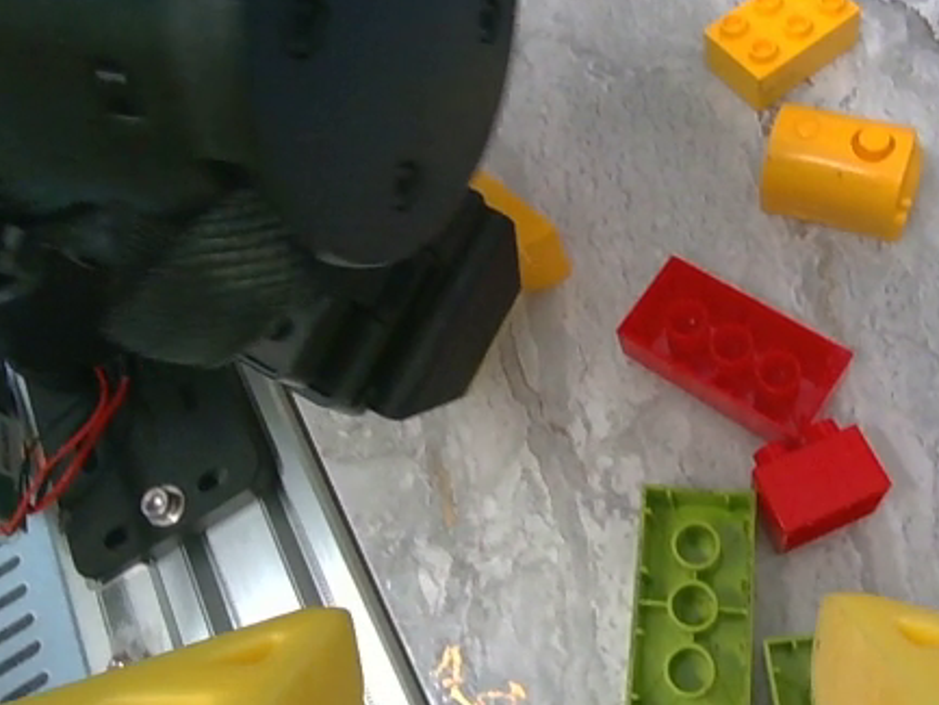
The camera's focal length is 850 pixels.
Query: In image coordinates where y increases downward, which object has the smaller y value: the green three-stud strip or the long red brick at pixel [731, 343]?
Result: the long red brick
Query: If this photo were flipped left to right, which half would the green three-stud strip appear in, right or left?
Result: left
